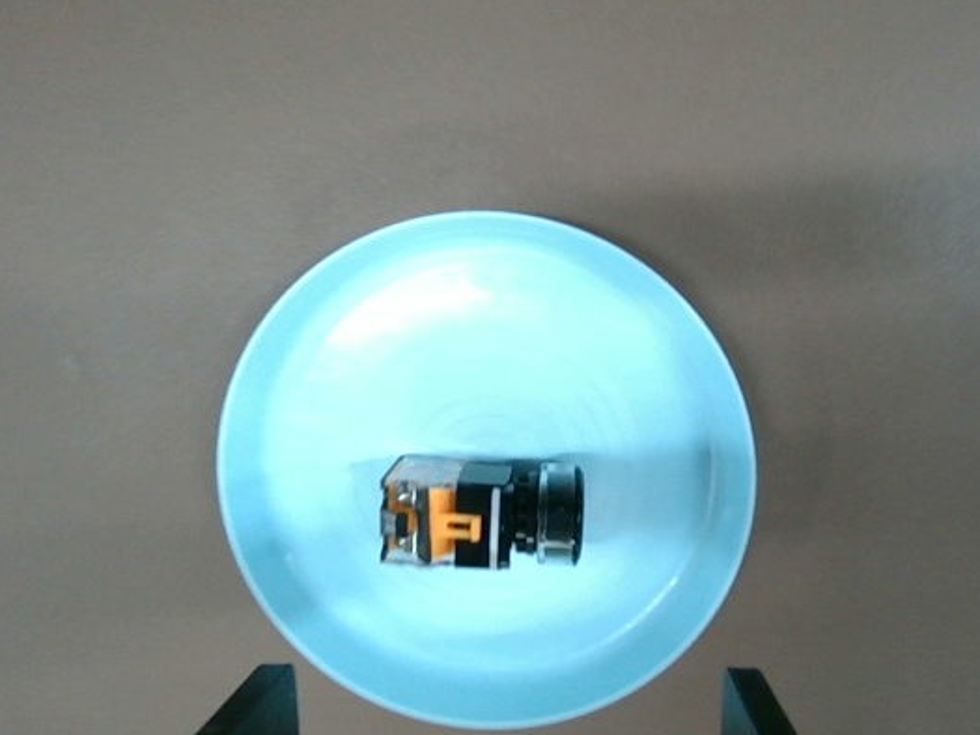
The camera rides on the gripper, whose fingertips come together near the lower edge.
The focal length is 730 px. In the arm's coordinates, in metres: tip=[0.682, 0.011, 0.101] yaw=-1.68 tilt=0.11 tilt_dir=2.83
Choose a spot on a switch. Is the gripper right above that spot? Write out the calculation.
Switch: at (484, 515)
Spot straight below the gripper: (532, 546)
Gap right in the picture ≈ -0.012 m
Gap up in the picture ≈ 0.022 m
Picture right, in the arm's axes = (cos(yaw), sin(yaw)) = (cos(-1.68), sin(-1.68)) = (-0.109, -0.994)
Picture up, in the arm's axes = (-sin(yaw), cos(yaw)) = (0.994, -0.109)
Move = gap right × picture right + gap up × picture up = -0.012 × (-0.109, -0.994) + 0.022 × (0.994, -0.109) = (0.023, 0.010) m
Goal = tip + move = (0.682, 0.011) + (0.023, 0.010) = (0.705, 0.021) m
Distance to move = √(0.023² + 0.010²) = 0.025 m
Lined up (within 0.02 m)? 0.025 ≥ 0.02, so no
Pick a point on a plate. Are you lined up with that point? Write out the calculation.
Plate: at (325, 351)
Spot straight below the gripper: (532, 546)
Gap right in the picture ≈ -0.069 m
Gap up in the picture ≈ 0.073 m
Picture right, in the arm's axes = (cos(yaw), sin(yaw)) = (cos(-1.68), sin(-1.68)) = (-0.109, -0.994)
Picture up, in the arm's axes = (-sin(yaw), cos(yaw)) = (0.994, -0.109)
Move = gap right × picture right + gap up × picture up = -0.069 × (-0.109, -0.994) + 0.073 × (0.994, -0.109) = (0.080, 0.061) m
Goal = tip + move = (0.682, 0.011) + (0.080, 0.061) = (0.762, 0.072) m
Distance to move = √(0.080² + 0.061²) = 0.101 m
Lined up (within 0.02 m)? 0.101 ≥ 0.02, so no
